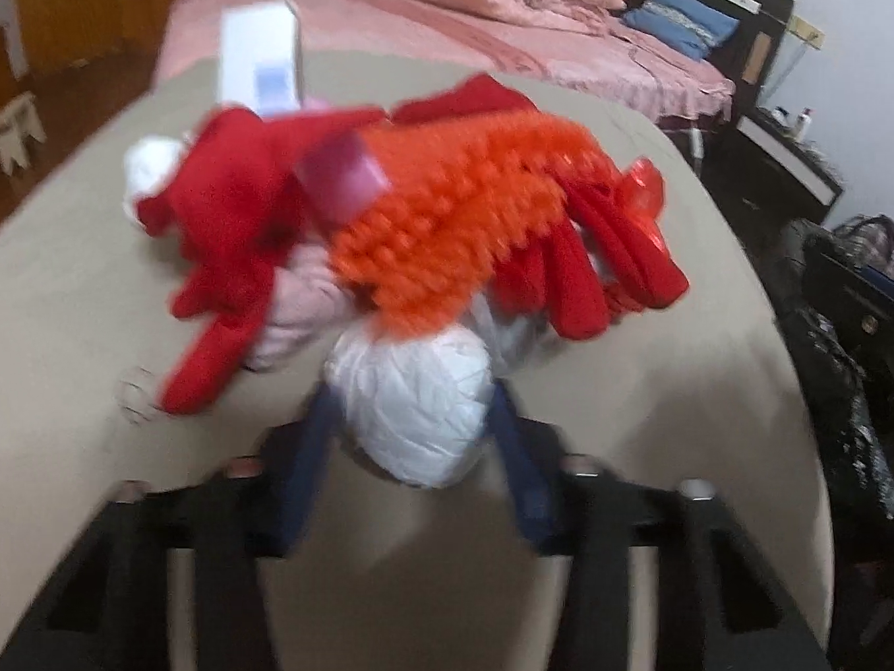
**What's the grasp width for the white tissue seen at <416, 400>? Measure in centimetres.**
4.2 centimetres

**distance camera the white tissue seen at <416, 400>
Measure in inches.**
4.1 inches

